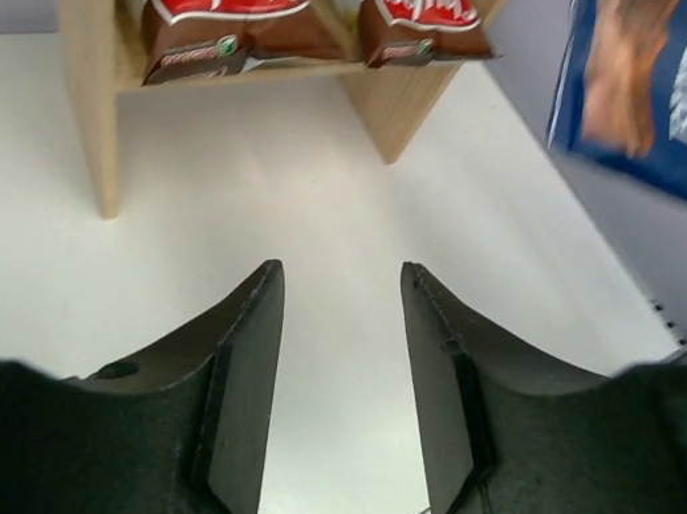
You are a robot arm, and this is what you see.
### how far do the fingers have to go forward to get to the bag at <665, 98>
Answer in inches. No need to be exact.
It's 4 in.

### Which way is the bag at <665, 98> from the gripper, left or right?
I'd say right.

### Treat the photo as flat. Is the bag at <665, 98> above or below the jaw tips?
In the photo, the bag at <665, 98> is above the jaw tips.

